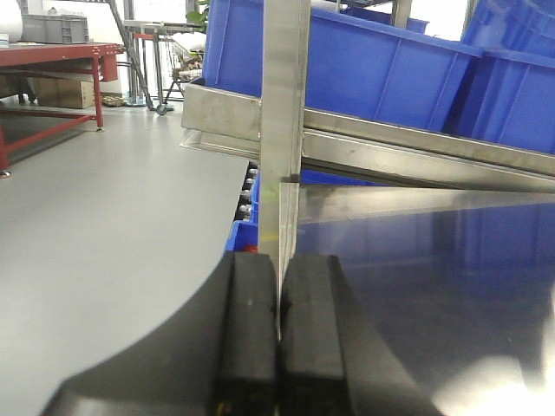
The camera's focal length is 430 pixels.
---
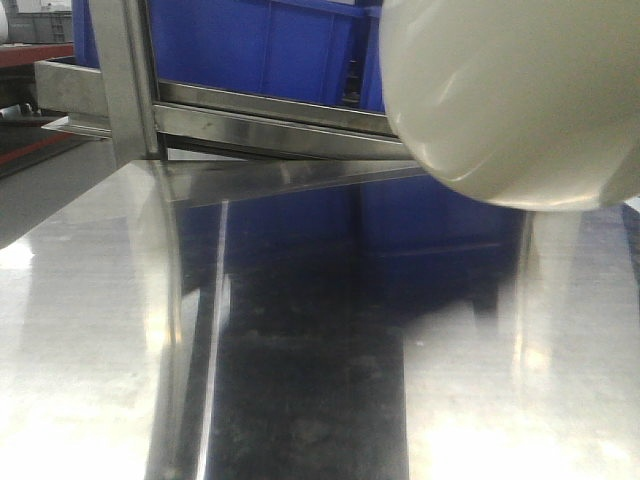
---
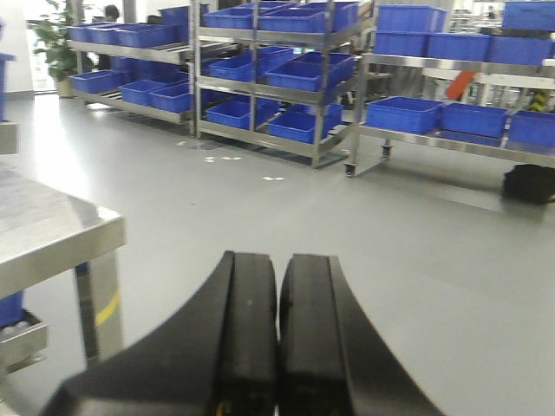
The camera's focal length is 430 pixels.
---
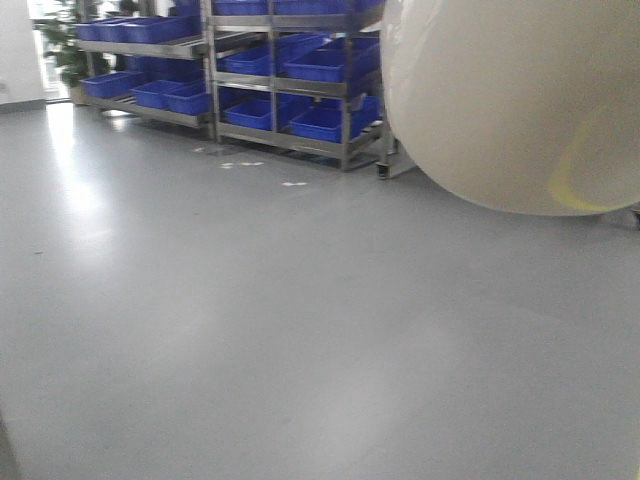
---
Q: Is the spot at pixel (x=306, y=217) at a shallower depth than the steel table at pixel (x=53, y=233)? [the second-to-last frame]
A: no
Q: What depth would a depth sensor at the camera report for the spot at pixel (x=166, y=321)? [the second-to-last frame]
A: about 9.3 cm
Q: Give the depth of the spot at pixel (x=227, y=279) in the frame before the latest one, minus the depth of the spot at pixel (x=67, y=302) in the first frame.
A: -136.6 cm
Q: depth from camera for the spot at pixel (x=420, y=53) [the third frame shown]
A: about 261.4 cm
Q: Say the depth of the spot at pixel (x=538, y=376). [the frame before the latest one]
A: about 133.4 cm
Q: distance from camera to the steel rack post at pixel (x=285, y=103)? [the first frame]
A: about 60.1 cm
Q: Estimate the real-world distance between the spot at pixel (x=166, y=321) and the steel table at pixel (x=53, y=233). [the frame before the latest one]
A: about 43.3 cm
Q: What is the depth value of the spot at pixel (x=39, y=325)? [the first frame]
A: about 135.4 cm
